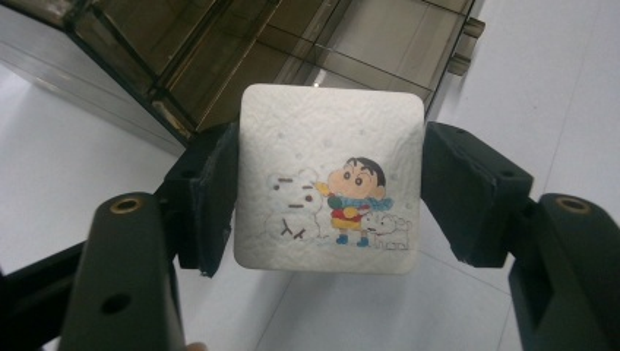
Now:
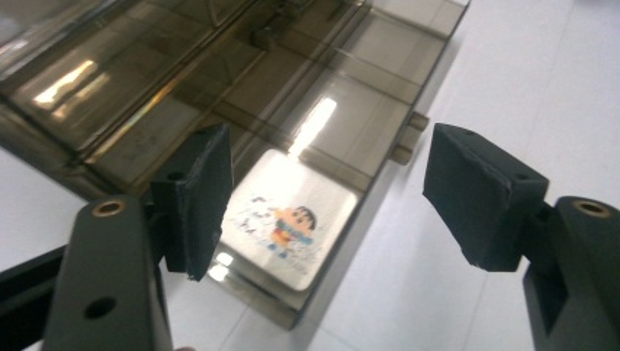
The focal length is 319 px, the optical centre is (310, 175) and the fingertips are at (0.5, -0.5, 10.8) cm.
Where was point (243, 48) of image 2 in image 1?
out of view
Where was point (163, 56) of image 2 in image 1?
out of view
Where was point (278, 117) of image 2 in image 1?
[324, 36]
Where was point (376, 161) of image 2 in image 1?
[428, 76]
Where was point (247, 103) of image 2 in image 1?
[288, 24]
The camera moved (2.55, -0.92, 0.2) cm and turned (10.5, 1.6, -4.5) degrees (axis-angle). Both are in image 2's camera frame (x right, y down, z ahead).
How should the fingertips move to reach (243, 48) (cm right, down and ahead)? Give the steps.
Same point in image 1: out of view, so can't triangulate
Estimated depth ≈ 15.2 cm
Right of the camera = (x − centre x) × depth ÷ focal length = (243 − 310) × 15.2 ÷ 319 = -3.2 cm
Down from the camera = (y − centre y) × depth ÷ focal length = (48 − 175) × 15.2 ÷ 319 = -6.1 cm
Offset = (right, down, depth) − fingertips = (-3.2, -6.1, 15.2) − (0.5, -0.5, 10.8) = (-3.7, -5.6, 4.4) cm
Between the fingers? no
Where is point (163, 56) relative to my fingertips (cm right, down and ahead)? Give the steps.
Same point in image 1: out of view, so can't triangulate
Estimated depth ≈ 11.4 cm
Right of the camera = (x − centre x) × depth ÷ focal length = (163 − 310) × 11.4 ÷ 319 = -5.3 cm
Down from the camera = (y − centre y) × depth ÷ focal length = (56 − 175) × 11.4 ÷ 319 = -4.3 cm
Offset = (right, down, depth) − fingertips = (-5.3, -4.3, 11.4) − (0.5, -0.5, 10.8) = (-5.8, -3.8, 0.6) cm
Between the fingers? no
